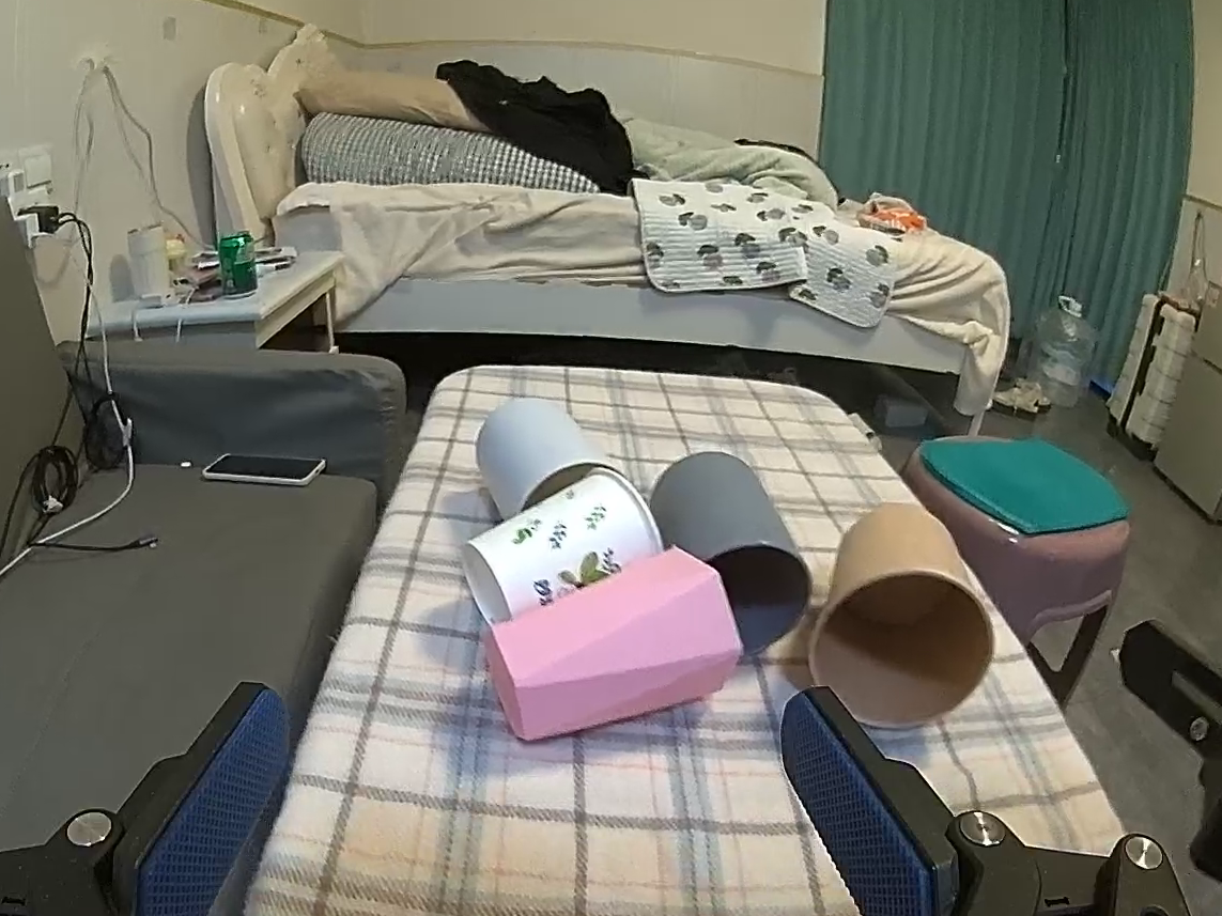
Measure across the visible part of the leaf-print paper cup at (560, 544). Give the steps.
Physical size ≈ 9.2 cm
Edges: (470, 590), (645, 502)
Size in pixels = sqrt((645 - 470)^2 + (590 - 502)^2) = 196 px
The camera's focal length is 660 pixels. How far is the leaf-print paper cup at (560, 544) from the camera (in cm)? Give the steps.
Depth = focal length * physical size / size in pixels = 660 * 9.2 / 196 = 31.0 cm
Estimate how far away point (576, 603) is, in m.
0.263
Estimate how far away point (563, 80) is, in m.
2.407
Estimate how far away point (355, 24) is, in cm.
212.5
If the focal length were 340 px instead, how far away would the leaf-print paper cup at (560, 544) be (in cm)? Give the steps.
Depth = focal length * physical size / size in pixels = 340 * 9.2 / 196 = 16.0 cm
